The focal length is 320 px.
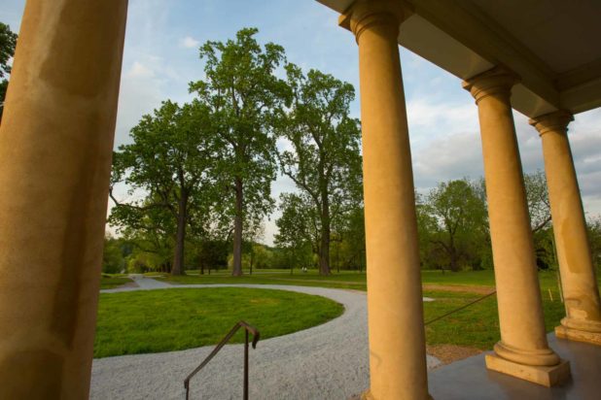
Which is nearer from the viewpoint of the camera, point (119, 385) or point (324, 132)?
point (119, 385)

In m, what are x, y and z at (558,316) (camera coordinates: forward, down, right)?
(16.08, 5.90, 12.99)

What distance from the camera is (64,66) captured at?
8.09ft

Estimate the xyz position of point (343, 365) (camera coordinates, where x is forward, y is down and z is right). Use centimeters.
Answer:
(1002, 520, 136)

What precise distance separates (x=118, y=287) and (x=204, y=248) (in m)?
42.7

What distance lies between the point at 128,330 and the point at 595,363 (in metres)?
16.2

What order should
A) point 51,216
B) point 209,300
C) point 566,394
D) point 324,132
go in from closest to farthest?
point 51,216 → point 566,394 → point 209,300 → point 324,132

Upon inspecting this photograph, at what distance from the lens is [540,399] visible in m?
5.88

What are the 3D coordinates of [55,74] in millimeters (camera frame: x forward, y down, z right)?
(2430, -958, -1860)

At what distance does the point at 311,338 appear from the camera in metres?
13.3

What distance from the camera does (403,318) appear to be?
4531 mm

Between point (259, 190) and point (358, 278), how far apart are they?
19.0m

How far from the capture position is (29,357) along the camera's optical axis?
2.08 m

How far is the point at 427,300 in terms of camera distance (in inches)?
842

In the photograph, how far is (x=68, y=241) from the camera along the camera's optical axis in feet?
7.57

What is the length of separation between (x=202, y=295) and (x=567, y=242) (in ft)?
70.4

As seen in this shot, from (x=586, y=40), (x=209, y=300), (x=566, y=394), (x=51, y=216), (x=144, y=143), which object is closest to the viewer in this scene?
(x=51, y=216)

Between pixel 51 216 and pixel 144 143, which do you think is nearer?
pixel 51 216

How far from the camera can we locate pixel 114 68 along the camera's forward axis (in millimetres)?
2770

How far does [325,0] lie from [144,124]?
149 feet

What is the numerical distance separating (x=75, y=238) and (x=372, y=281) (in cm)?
374

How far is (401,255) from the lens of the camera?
4656 millimetres

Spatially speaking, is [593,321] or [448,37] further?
[593,321]
